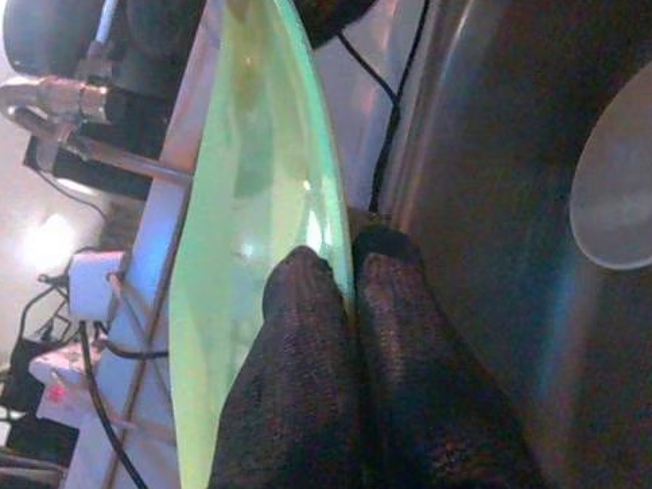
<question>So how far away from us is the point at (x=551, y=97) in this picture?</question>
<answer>About 19.2 inches</answer>
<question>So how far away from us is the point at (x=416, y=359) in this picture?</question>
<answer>About 2.6 inches</answer>
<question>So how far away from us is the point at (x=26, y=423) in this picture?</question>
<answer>About 22.1 inches</answer>
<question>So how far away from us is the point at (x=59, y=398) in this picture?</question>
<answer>About 21.3 inches</answer>
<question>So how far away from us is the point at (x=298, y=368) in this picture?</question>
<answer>About 2.6 inches</answer>
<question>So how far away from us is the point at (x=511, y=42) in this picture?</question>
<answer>About 18.7 inches</answer>
